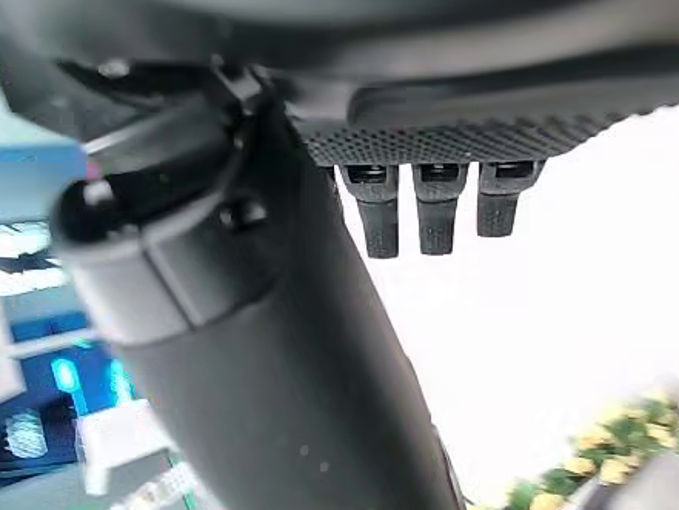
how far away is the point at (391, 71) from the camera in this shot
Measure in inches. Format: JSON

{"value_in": 2.3}

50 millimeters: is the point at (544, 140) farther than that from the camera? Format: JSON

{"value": true}

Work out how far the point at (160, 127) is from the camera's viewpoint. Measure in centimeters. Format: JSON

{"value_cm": 5.8}

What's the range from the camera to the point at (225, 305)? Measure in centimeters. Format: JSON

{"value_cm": 5.6}

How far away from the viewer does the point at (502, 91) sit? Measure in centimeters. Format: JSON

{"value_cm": 6.4}

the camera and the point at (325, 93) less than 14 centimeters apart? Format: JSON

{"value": true}

